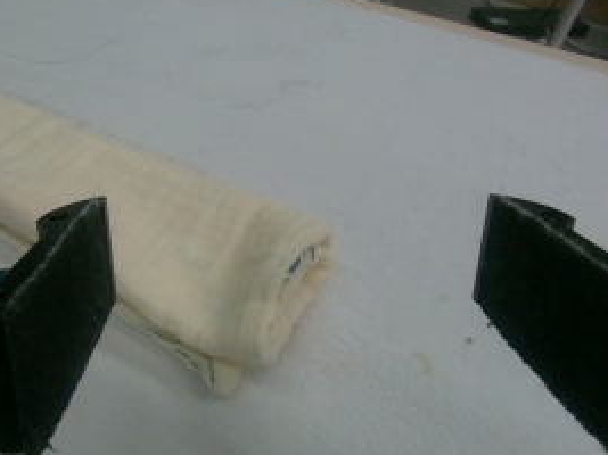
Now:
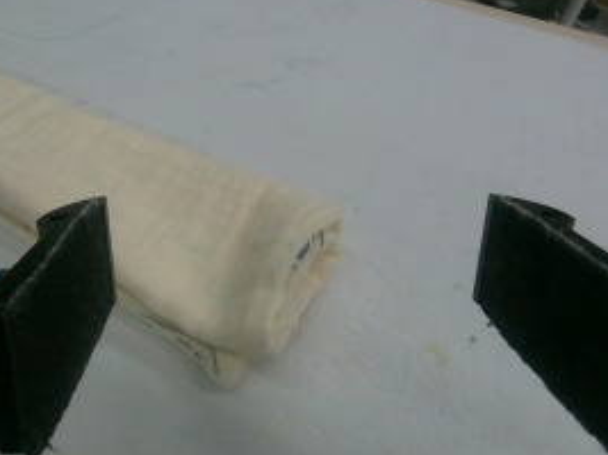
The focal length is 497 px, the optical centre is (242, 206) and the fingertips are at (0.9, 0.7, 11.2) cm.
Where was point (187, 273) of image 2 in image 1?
[185, 286]
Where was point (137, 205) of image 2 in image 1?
[137, 223]
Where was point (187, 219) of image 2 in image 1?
[185, 235]
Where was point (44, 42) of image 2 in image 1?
[47, 65]
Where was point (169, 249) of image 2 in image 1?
[168, 263]
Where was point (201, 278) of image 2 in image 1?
[198, 291]
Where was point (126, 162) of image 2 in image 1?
[126, 181]
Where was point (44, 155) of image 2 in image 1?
[48, 175]
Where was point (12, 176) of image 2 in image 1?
[18, 195]
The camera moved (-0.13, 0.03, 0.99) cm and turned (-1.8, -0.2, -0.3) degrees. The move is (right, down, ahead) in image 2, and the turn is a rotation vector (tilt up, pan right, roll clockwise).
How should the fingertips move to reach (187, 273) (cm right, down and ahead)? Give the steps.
In image 1: (185, 286)
Lens distortion: small
Without the rotation = (185, 286) rotated by (1.8, 0.2, 0.3) degrees = (187, 270)
Disparity in y = 270 - 273 = -3 px, too small to triangulate
Depth by eye ~ 17.2 cm
Right of the camera = (x - centre x) * depth / focal length = (187 - 242) * 17.2 / 497 = -1.9 cm
Down from the camera = (y - centre y) * depth / focal length = (273 - 206) * 17.2 / 497 = 2.3 cm
From the fingertips = (right, down, depth) - fingertips = (-1.9, 2.3, 17.2) - (0.9, 0.7, 11.2) = (-2.8, 1.6, 6.0) cm
Between the fingers? no
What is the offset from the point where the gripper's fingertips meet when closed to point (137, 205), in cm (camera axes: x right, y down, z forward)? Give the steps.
In image 1: (137, 223)
Lens distortion: small
Without the rotation = (137, 223) rotated by (1.8, 0.2, 0.3) degrees = (139, 207)
Disparity in x = 139 - 137 = 2 px, too small to triangulate
Depth by eye ~ 19.1 cm
Right of the camera = (x - centre x) * depth / focal length = (137 - 242) * 19.1 / 497 = -4.0 cm
Down from the camera = (y - centre y) * depth / focal length = (205 - 206) * 19.1 / 497 = 0.0 cm
From the fingertips = (right, down, depth) - fingertips = (-4.0, 0.0, 19.1) - (0.9, 0.7, 11.2) = (-4.9, -0.7, 7.9) cm
Between the fingers? no
